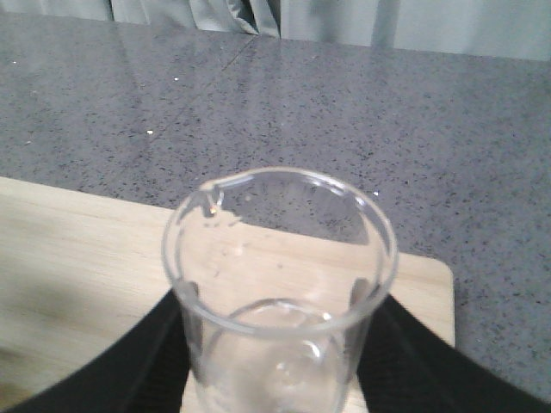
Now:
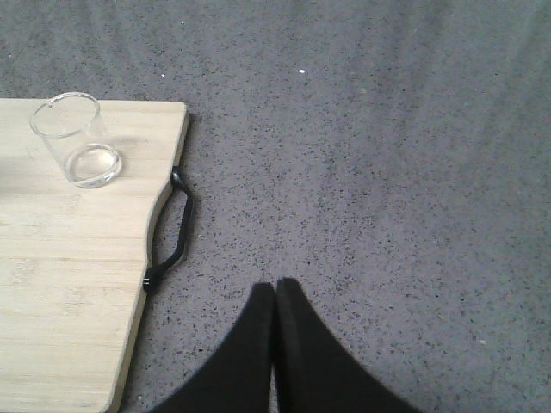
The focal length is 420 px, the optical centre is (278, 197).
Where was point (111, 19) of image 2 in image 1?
[291, 99]
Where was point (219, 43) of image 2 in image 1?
[464, 151]
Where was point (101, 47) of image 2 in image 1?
[277, 136]
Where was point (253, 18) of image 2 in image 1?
[509, 119]
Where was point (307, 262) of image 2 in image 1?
out of view
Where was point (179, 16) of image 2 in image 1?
[388, 105]
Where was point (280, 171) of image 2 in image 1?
out of view
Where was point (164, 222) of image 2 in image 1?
out of view
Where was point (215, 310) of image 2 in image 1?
out of view
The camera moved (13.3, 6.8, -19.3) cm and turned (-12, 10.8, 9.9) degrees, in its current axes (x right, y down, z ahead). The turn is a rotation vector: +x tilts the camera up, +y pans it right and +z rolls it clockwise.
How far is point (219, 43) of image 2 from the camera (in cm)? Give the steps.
Same point in image 1: (464, 151)
Lens distortion: small
Without the rotation = (464, 151) rotated by (12, -10.8, -9.9) degrees = (365, 40)
Parallax in x = 365 - 219 = 146 px
Pixels from centre = 365 - 278 = 87 px
Depth = (focal length · move right - pixels from centre · move ahead) / parallax = (420 · 13.3 - 87 · (-19.3)) / 146 = (5586 - (-1679.1)) / 146 = 7265.1 / 146 = 49.8 cm
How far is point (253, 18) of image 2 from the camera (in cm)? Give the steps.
Same point in image 1: (509, 119)
Lens distortion: small
Without the rotation = (509, 119) rotated by (12, -10.8, -9.9) degrees = (403, 1)
Parallax in x = 403 - 253 = 150 px
Pixels from centre = 403 - 278 = 125 px
Depth = (focal length · move right - pixels from centre · move ahead) / parallax = (420 · 13.3 - 125 · (-19.3)) / 150 = (5586 - (-2412.5)) / 150 = 7998.5 / 150 = 53.3 cm
